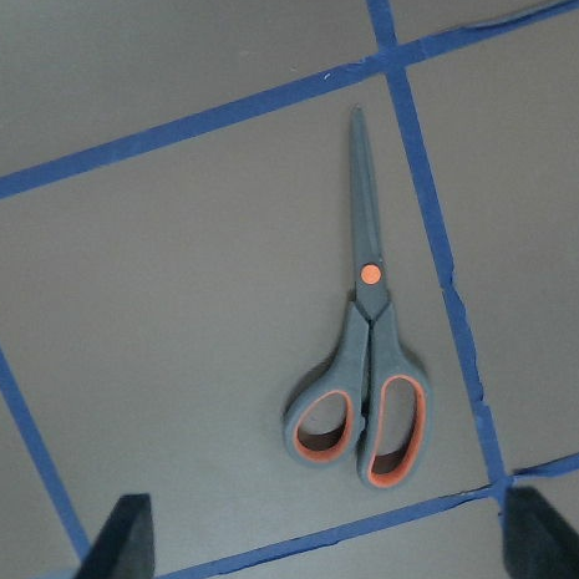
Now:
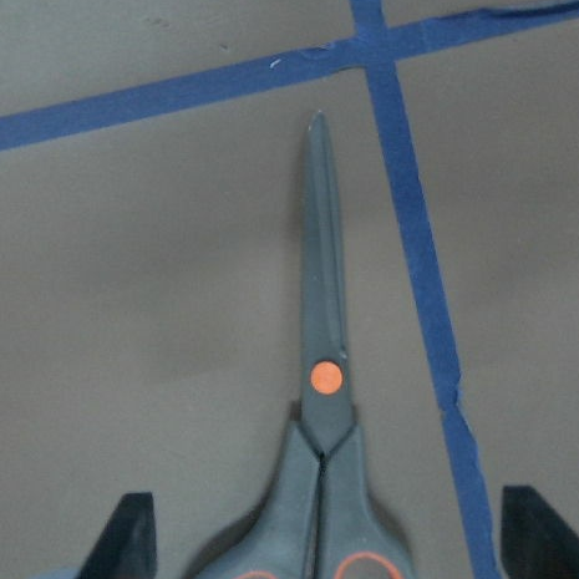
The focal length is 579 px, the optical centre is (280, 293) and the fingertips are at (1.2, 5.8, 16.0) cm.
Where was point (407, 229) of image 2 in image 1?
[417, 177]
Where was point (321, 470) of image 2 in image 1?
[370, 329]
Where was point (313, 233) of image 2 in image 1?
[357, 185]
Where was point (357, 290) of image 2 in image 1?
[387, 218]
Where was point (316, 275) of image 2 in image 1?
[361, 212]
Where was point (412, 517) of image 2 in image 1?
[427, 353]
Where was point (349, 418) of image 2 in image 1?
[385, 298]
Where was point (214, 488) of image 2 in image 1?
[305, 345]
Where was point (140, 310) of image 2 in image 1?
[248, 241]
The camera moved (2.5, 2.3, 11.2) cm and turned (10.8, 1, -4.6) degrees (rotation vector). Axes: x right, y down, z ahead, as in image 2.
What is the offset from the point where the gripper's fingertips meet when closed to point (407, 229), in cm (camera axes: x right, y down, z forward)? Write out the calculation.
In image 1: (417, 177)
Lens distortion: small
Without the rotation = (417, 177) rotated by (-10.8, -1, 4.6) degrees = (408, 298)
Disparity in y = 298 - 229 = 69 px
Pixels from centre = 298 - 293 = 5 px
Depth = (focal length · move down - pixels from centre · move ahead) / disparity = (579 · 2.3 - 5 · 11.2) / 69 = (1331.7 - 56) / 69 = 1275.7 / 69 = 18.5 cm
Right of the camera = (x - centre x) · depth / focal length = (407 - 280) · 18.5 / 579 = 4.1 cm
Down from the camera = (y - centre y) · depth / focal length = (229 - 293) · 18.5 / 579 = -2.0 cm
From the fingertips = (right, down, depth) - fingertips = (4.1, -2.0, 18.5) - (1.2, 5.8, 16.0) = (2.9, -7.8, 2.5) cm
If I closed now, would that point be between the fingertips? no
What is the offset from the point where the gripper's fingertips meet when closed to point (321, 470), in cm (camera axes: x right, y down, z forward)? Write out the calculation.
In image 1: (370, 329)
Lens distortion: small
Without the rotation = (370, 329) rotated by (-10.8, -1, 4.6) degrees = (355, 448)
Disparity in x = 355 - 321 = 34 px
Pixels from centre = 355 - 280 = 75 px
Depth = (focal length · move right - pixels from centre · move ahead) / disparity = (579 · 2.5 - 75 · 11.2) / 34 = (1447.5 - 840) / 34 = 607.5 / 34 = 17.9 cm
Right of the camera = (x - centre x) · depth / focal length = (321 - 280) · 17.9 / 579 = 1.3 cm
Down from the camera = (y - centre y) · depth / focal length = (470 - 293) · 17.9 / 579 = 5.5 cm
From the fingertips = (right, down, depth) - fingertips = (1.3, 5.5, 17.9) - (1.2, 5.8, 16.0) = (0.1, -0.3, 1.9) cm
If I closed now, would that point be between the fingertips? no
